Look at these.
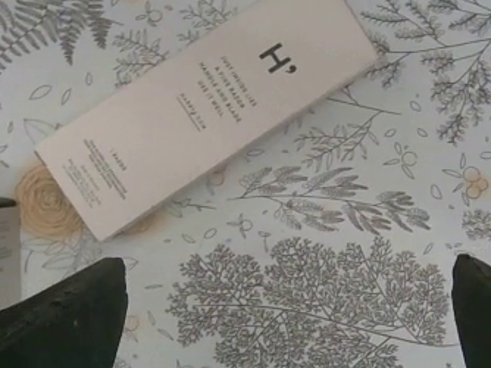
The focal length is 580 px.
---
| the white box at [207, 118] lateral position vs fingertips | Left: 41 mm. |
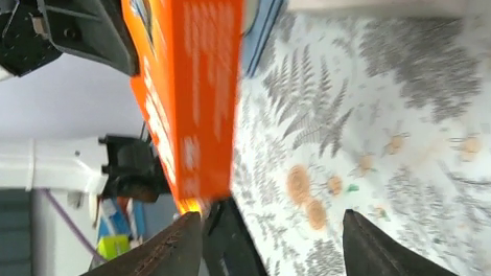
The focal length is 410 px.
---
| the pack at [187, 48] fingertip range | 66 mm. |
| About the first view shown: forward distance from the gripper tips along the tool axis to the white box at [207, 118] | 126 mm. |
